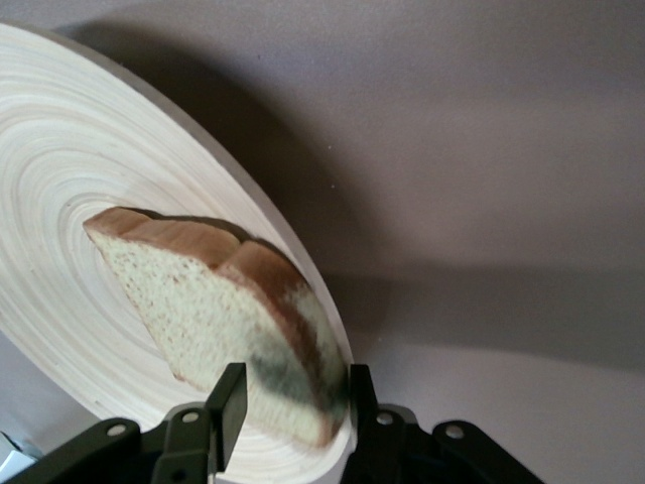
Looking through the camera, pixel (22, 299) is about 28.0 cm away.
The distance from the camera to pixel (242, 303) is 14.0 cm.
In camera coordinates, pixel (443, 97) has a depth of 12.9 cm.
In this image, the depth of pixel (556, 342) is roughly 16.2 cm.
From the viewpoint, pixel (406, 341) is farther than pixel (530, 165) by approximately 6.4 cm.
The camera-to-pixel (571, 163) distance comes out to 12.5 cm.
